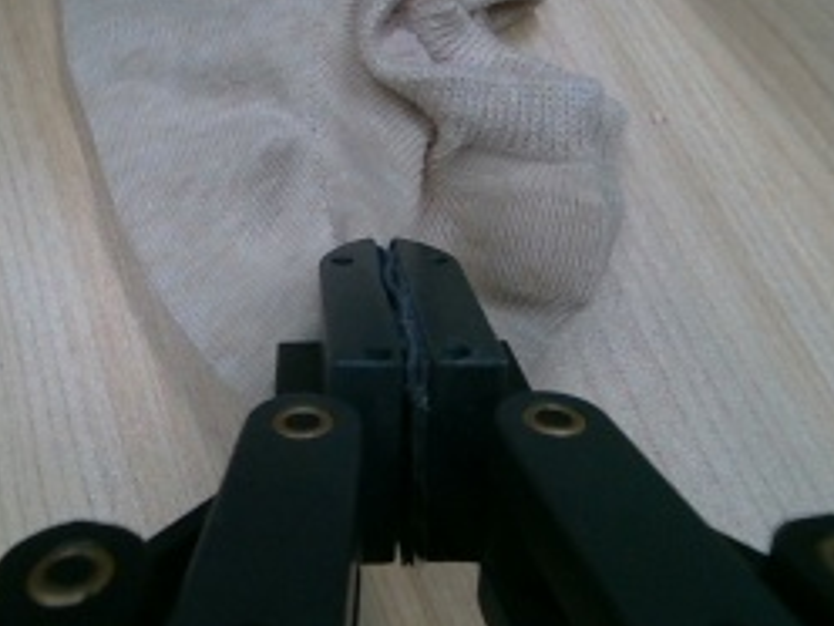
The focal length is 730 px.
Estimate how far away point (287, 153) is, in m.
0.112
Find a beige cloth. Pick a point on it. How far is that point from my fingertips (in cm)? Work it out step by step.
Where the fingertips would meet: pixel (376, 294), depth ≈ 11.2 cm
Beige cloth: pixel (317, 109), depth ≈ 11.5 cm
Forward = object depth - fingertip depth = 11.5 - 11.2 = 0.3 cm
Right of the fingertips ≈ -0.9 cm
Down from the fingertips ≈ -2.9 cm
Total distance = √(forward² + right² + down²) = √(0.3² + (-0.9)² + (-2.9)²) = 3.1 cm
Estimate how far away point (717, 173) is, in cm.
12.5
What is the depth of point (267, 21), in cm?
13.4
